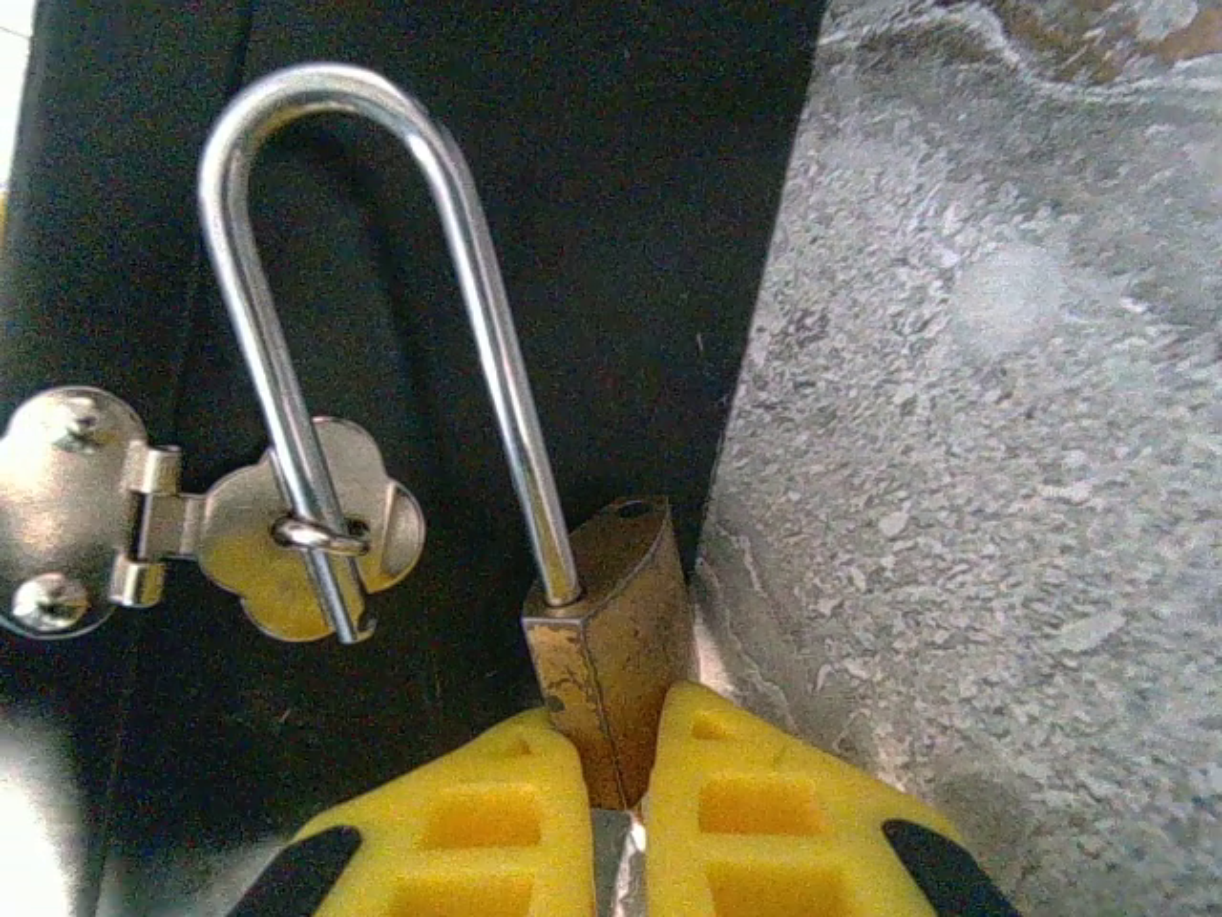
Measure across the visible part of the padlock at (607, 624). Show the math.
Real span ~ 3.4 cm
Edge pixels: (586, 521), (644, 794)
Span in pixels = sqrt((644 - 586)**2 + (794 - 521)**2) = 279 px
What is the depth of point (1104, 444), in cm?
7.0
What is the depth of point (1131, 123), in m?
0.071
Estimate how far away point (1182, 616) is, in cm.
6.3
